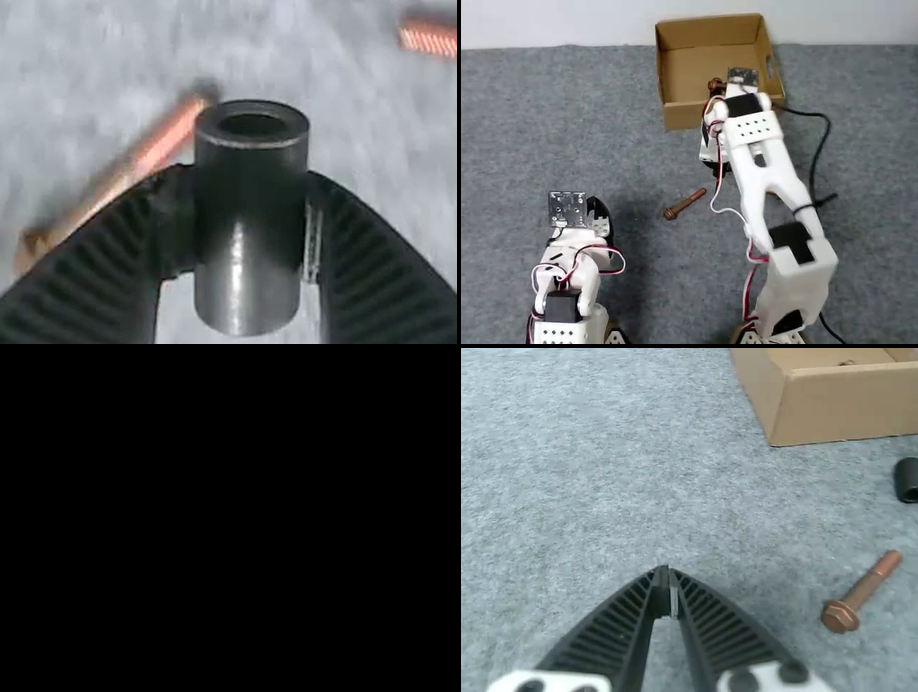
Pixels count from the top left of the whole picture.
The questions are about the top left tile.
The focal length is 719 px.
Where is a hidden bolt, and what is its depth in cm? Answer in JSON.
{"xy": [151, 151], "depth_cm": 19.4}
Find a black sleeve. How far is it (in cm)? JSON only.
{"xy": [246, 160], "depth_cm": 11.7}
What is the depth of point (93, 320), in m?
0.093
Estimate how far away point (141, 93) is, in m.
0.197
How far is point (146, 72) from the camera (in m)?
0.195
